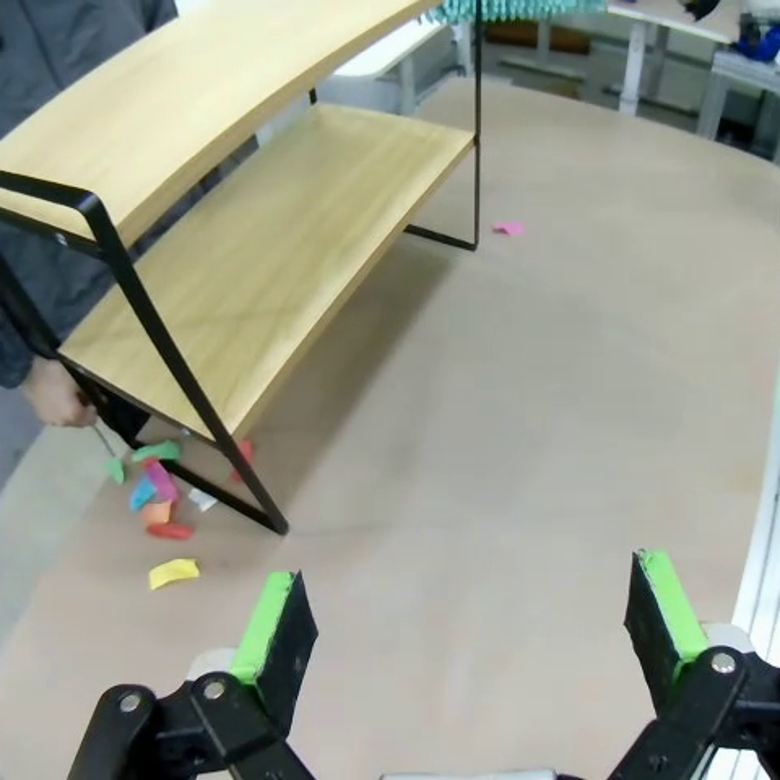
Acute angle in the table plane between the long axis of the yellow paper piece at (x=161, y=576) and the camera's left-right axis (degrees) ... 17
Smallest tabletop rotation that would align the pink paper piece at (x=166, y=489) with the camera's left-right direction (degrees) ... 55
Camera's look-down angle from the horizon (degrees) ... 55
